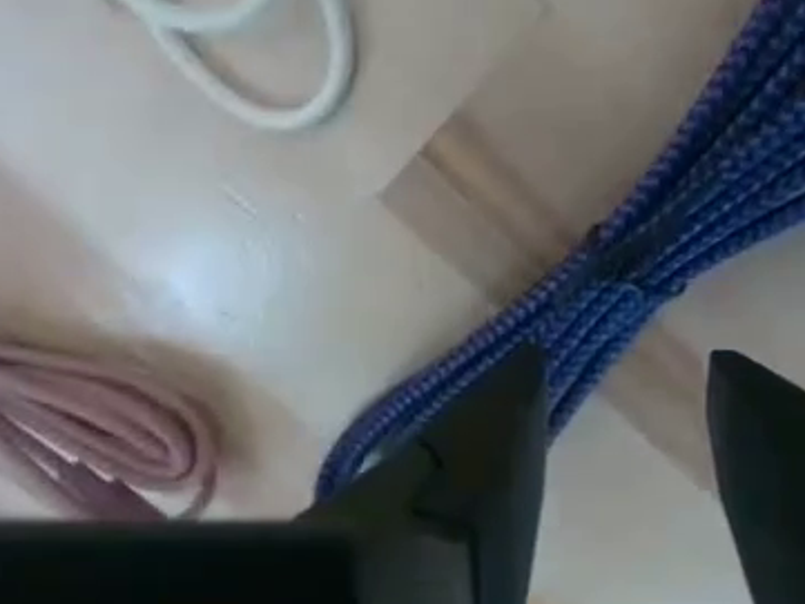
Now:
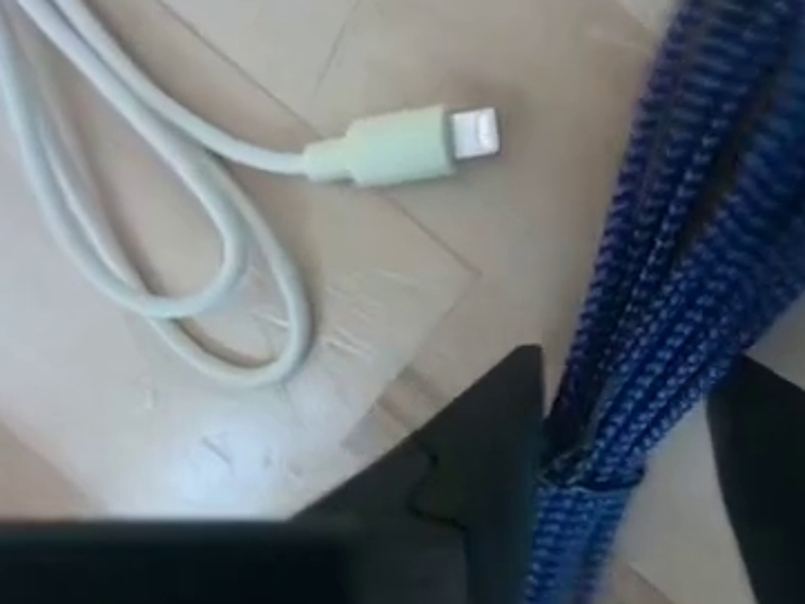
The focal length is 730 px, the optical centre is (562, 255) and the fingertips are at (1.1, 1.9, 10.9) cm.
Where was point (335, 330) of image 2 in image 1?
[380, 68]
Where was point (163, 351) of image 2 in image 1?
[174, 73]
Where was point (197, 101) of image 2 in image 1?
out of view
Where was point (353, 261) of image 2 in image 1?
out of view
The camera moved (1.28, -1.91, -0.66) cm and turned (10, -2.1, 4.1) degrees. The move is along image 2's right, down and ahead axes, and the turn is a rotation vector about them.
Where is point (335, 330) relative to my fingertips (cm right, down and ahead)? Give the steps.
Match in image 1: (380, 68)
Lens distortion: small
Without the rotation = (380, 68) rotated by (-10, 2.1, -4.1) degrees = (405, 212)
Disparity in y = 212 - 330 = -118 px
Pixels from centre = 212 - 255 = -43 px
Depth = (focal length * move down - pixels from centre * move ahead) / disparity = (730 * (-1.91) - (-43) * (-0.66)) / (-118) = (-1394.3 - 28.38) / (-118) = -1422.68 / (-118) = 12.1 cm
Right of the camera = (x - centre x) * depth / focal length = (335 - 562) * 12.1 / 730 = -3.8 cm
Down from the camera = (y - centre y) * depth / focal length = (330 - 255) * 12.1 / 730 = 1.2 cm
From the fingertips = (right, down, depth) - fingertips = (-3.8, 1.2, 12.1) - (1.1, 1.9, 10.9) = (-4.9, -0.7, 1.2) cm
Between the fingers? maybe
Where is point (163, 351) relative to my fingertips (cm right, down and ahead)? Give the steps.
Match in image 1: (174, 73)
Lens distortion: small
Without the rotation = (174, 73) rotated by (-10, 2.1, -4.1) degrees = (209, 232)
Disparity in y = 232 - 351 = -119 px
Pixels from centre = 232 - 255 = -23 px
Depth = (focal length * move down - pixels from centre * move ahead) / disparity = (730 * (-1.91) - (-23) * (-0.66)) / (-119) = (-1394.3 - 15.18) / (-119) = -1409.48 / (-119) = 11.8 cm
Right of the camera = (x - centre x) * depth / focal length = (163 - 562) * 11.8 / 730 = -6.4 cm
Down from the camera = (y - centre y) * depth / focal length = (351 - 255) * 11.8 / 730 = 1.6 cm
From the fingertips = (right, down, depth) - fingertips = (-6.4, 1.6, 11.8) - (1.1, 1.9, 10.9) = (-7.5, -0.3, 0.9) cm
Between the fingers? no
